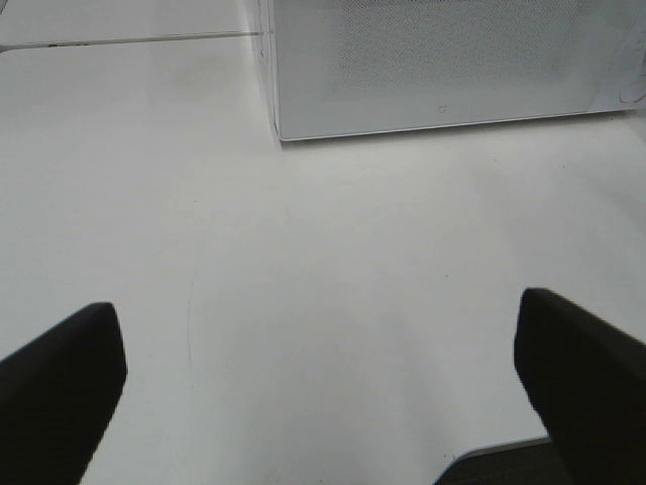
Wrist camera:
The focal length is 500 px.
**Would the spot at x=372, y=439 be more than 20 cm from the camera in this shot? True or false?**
True.

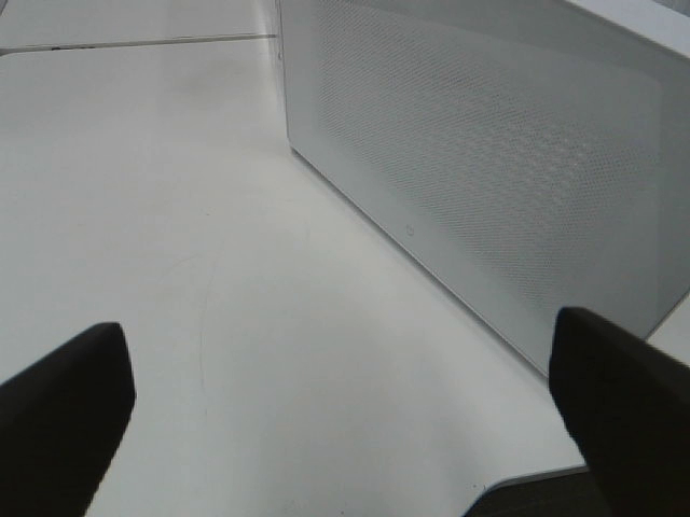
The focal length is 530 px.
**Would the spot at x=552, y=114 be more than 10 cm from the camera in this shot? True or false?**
True.

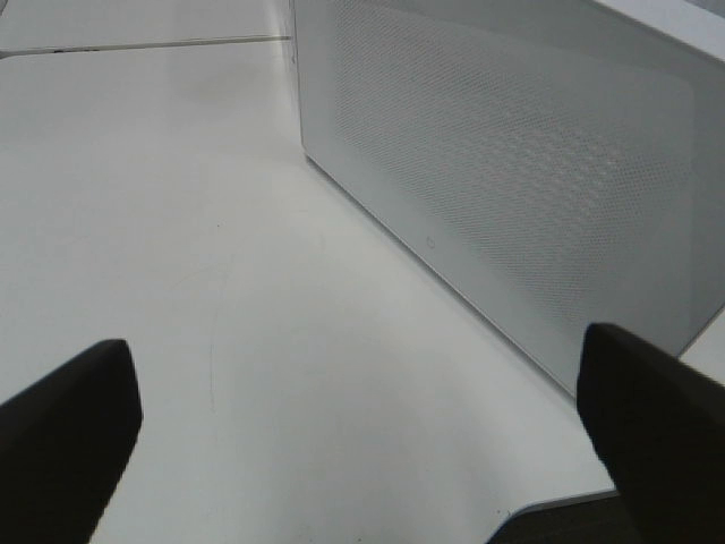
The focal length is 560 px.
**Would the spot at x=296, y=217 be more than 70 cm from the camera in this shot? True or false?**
False.

